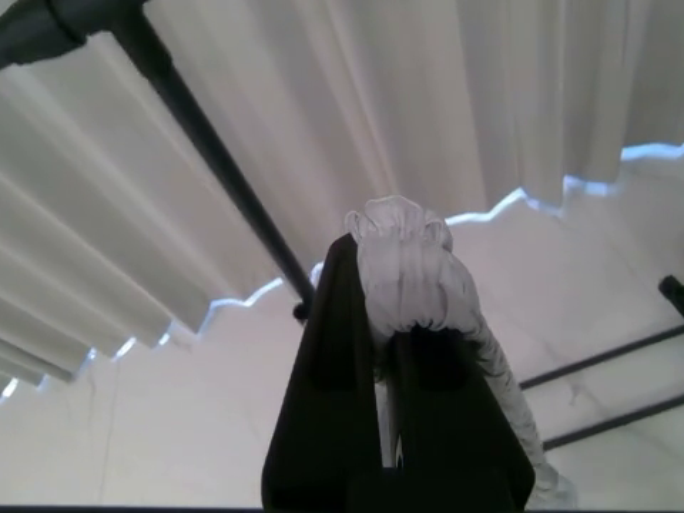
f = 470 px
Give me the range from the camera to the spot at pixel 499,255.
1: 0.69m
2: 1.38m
2
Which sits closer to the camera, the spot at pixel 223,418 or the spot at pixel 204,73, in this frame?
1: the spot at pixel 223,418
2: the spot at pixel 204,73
2
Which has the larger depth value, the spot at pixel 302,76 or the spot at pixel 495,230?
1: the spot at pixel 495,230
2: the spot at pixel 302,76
1
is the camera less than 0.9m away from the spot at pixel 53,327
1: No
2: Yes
1
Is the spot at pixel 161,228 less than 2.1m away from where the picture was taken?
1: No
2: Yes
2
